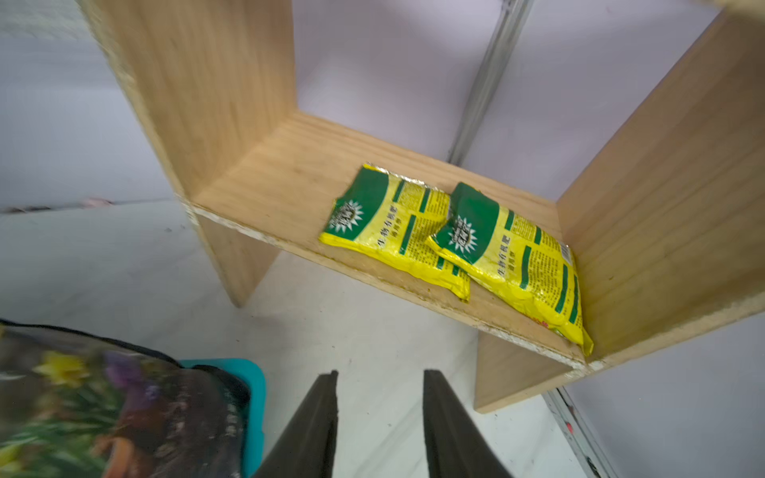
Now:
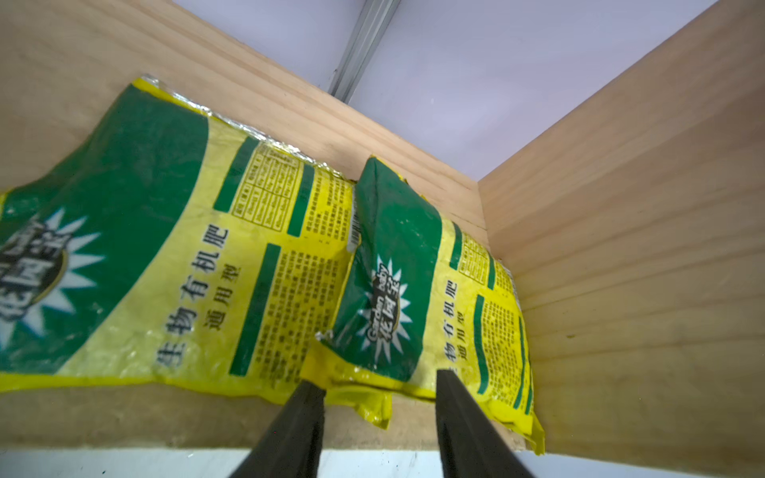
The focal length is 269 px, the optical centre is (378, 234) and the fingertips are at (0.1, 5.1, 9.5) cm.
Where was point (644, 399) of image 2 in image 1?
[649, 297]
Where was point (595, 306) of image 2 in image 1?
[622, 253]
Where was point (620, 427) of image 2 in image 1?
[637, 320]
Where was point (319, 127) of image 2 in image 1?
[433, 176]
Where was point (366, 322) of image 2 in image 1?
[452, 237]
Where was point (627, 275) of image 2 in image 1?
[639, 228]
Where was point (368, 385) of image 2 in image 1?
[452, 261]
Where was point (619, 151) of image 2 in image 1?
[634, 156]
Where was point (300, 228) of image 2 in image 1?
[424, 210]
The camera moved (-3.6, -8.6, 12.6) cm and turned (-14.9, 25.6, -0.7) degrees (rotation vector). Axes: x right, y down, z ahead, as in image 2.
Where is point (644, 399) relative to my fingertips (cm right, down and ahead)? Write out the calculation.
Same point in image 1: (649, 297)
Lens distortion: small
With the camera's turn undone = (649, 297) rotated by (14.9, -25.6, 0.7) degrees = (471, 220)
Parallax in y = 220 - 399 = -179 px
Pixels from centre = 220 - 234 = -14 px
Depth = (focal length * move down - pixels from centre * move ahead) / parallax = (269 * (-8.6) - (-14) * 12.6) / (-179) = (-2313.4 - (-176.4)) / (-179) = -2137 / (-179) = 11.9 cm
Right of the camera ~ 11.9 cm
Down from the camera ~ 6.9 cm
From the fingertips = (right, down, depth) - fingertips = (11.9, 6.9, 11.9) - (0.1, 5.1, 9.5) = (11.8, 1.8, 2.4) cm
Between the fingers? no
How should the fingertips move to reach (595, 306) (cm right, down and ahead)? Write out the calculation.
Same point in image 1: (622, 253)
Lens distortion: small
With the camera's turn undone = (622, 253) rotated by (14.9, -25.6, 0.7) degrees = (460, 187)
Parallax in x = 460 - 595 = -135 px
Pixels from centre = 460 - 378 = 82 px
Depth = (focal length * move right - pixels from centre * move ahead) / parallax = (269 * (-3.6) - 82 * 12.6) / (-135) = (-968.4 - 1033.2) / (-135) = -2001.6 / (-135) = 14.8 cm
Right of the camera ~ 12.0 cm
Down from the camera ~ 3.7 cm
From the fingertips = (right, down, depth) - fingertips = (12.0, 3.7, 14.8) - (0.1, 5.1, 9.5) = (11.9, -1.4, 5.3) cm
Between the fingers? no
